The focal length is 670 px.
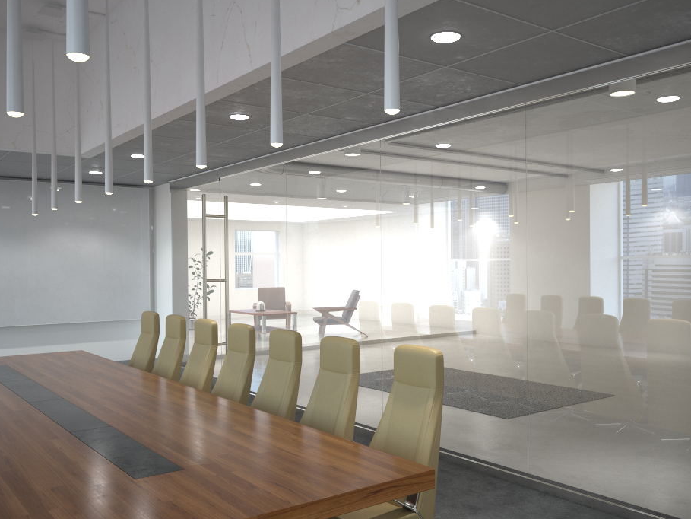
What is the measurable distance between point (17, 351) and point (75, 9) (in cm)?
1091

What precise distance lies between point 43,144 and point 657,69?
24.5 feet

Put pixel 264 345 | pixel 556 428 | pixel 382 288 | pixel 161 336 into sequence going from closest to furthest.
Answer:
pixel 556 428 → pixel 382 288 → pixel 264 345 → pixel 161 336

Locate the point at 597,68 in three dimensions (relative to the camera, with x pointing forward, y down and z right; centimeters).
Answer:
(527, -150, 198)

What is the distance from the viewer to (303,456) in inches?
146

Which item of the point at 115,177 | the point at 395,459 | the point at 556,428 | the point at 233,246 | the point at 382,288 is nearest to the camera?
the point at 395,459

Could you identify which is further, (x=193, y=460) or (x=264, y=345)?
(x=264, y=345)

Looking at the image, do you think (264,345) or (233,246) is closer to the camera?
(264,345)

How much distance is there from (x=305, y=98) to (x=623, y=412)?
383cm

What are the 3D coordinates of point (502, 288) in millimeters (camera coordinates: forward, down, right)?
(6081, 266, 1419)

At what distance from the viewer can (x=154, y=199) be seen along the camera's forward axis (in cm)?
1304

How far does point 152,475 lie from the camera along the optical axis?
3.43 m

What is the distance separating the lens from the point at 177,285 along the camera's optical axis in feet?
39.7

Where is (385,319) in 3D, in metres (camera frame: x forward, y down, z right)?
(7.41, 0.66, 0.44)

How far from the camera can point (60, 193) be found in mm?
11949

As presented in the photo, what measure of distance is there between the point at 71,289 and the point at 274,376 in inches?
298

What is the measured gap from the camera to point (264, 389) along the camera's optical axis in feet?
19.2

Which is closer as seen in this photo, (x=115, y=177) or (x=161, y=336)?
(x=115, y=177)

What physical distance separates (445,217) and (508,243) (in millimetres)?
849

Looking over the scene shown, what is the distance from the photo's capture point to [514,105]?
593 centimetres

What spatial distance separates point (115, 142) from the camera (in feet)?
27.5

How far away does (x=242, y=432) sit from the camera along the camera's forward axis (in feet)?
14.1

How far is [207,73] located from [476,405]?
3.91 metres
